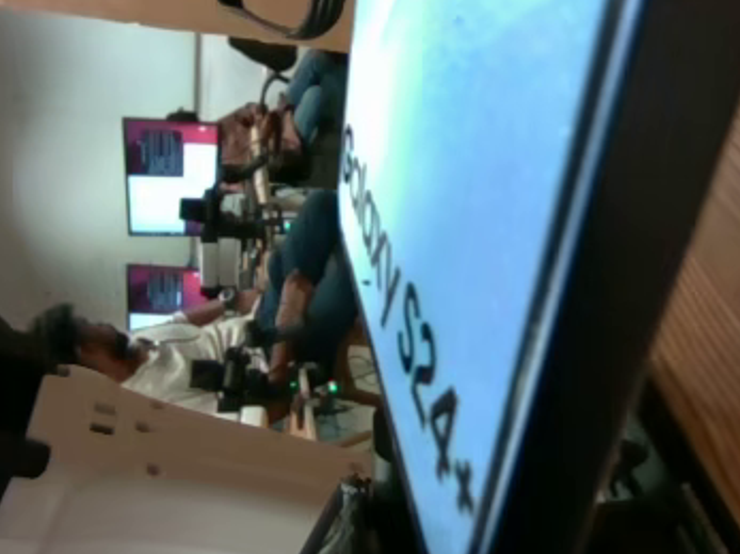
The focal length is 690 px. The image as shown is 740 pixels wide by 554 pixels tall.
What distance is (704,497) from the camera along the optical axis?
0.383 metres

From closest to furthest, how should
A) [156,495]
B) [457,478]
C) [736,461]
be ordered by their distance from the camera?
[457,478] → [156,495] → [736,461]

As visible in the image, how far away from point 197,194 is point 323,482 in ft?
10.551

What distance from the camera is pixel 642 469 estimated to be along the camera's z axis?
40.8 centimetres

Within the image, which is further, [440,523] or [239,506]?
[239,506]

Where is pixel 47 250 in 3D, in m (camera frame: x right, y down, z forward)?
(-1.735, -0.147, 3.854)

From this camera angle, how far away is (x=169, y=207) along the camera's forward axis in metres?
3.453

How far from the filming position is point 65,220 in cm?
382.1

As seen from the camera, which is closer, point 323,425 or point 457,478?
point 457,478

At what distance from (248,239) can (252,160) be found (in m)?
0.406

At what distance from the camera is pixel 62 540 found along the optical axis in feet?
0.802

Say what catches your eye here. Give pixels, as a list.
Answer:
- smartphone (487,203)

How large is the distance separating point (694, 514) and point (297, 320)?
1.736m

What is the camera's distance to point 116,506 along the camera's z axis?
24.7cm

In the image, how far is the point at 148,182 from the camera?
340.2 centimetres

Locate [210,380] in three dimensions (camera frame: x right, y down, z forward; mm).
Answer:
(-446, 290, 1988)

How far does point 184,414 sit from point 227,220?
117.84 inches

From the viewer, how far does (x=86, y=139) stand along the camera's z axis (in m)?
3.732
